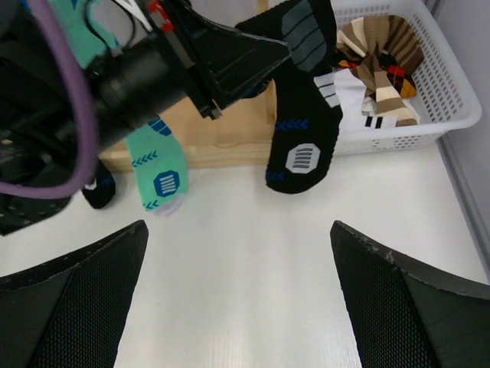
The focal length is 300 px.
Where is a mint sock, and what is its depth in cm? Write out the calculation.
Position in the image: (158, 162)
Edges: (134, 169), (184, 156)
Size in the image = √((184 - 134)² + (169 - 156)²) = 52 px
Physical size ≈ 8.4 cm
Depth = focal length × physical size / size in the image = 300 × 8.4 / 52 = 48.5 cm
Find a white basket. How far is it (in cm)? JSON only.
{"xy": [446, 103], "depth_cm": 49.3}
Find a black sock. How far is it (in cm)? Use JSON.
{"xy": [99, 192], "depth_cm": 54.8}
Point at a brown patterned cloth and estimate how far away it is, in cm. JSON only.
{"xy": [368, 36], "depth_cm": 62.4}
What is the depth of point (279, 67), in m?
0.281
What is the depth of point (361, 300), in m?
0.111
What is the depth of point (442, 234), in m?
0.455
